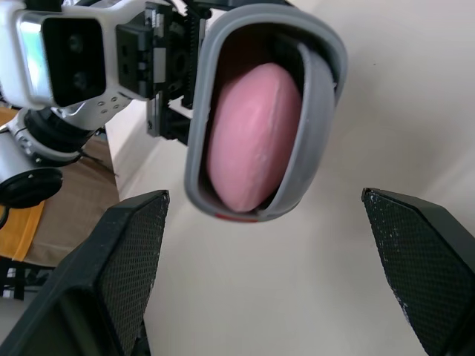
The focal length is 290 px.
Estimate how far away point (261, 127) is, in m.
0.076
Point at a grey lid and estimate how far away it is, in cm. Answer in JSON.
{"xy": [323, 74], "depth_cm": 8.2}
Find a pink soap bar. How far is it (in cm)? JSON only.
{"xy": [260, 105], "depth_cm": 7.7}
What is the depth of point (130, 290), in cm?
6.7
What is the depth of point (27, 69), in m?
0.142
